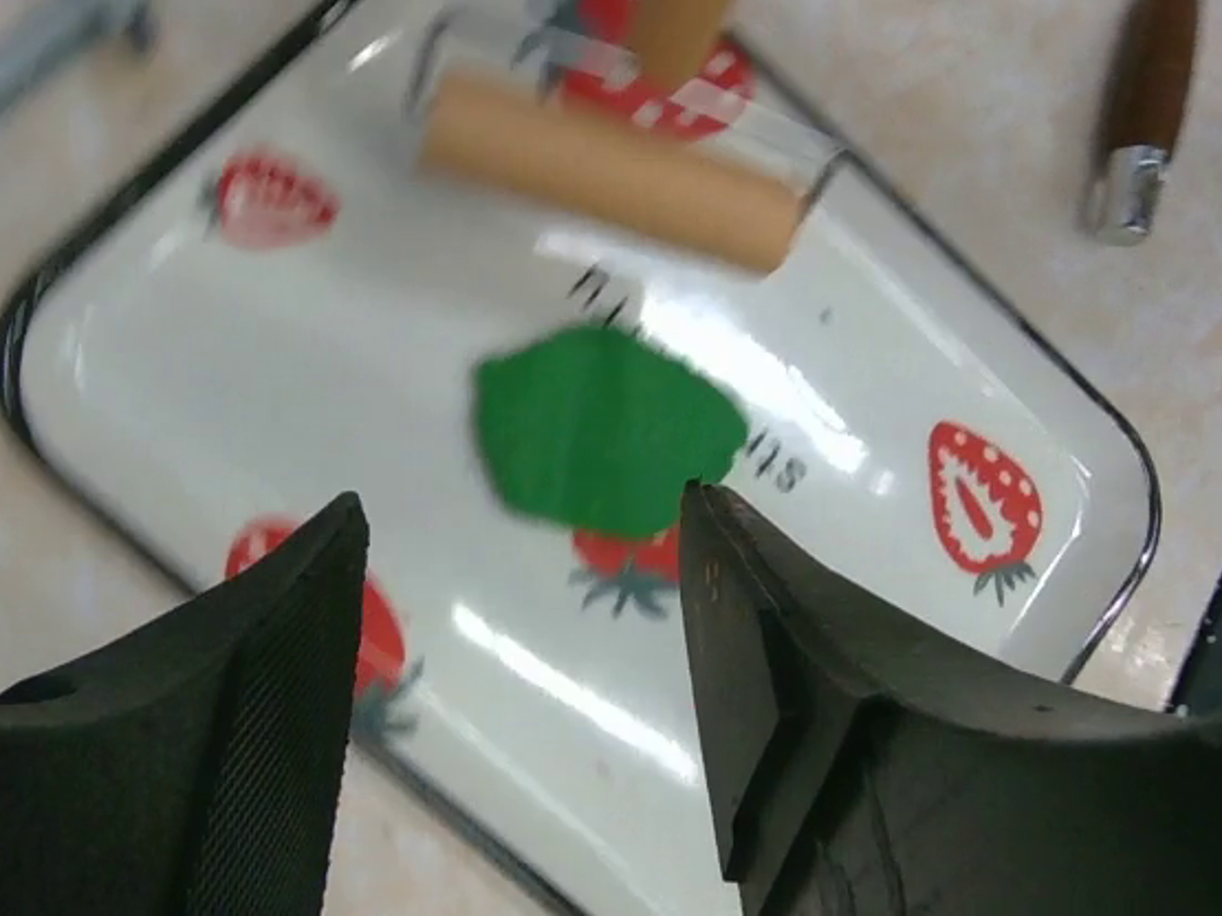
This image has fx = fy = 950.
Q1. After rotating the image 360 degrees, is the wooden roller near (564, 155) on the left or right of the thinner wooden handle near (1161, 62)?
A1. left

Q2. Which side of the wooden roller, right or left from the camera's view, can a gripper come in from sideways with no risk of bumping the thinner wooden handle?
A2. left

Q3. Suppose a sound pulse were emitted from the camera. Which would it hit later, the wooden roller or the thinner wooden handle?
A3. the thinner wooden handle

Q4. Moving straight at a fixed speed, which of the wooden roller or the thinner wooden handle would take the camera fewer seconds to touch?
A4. the wooden roller

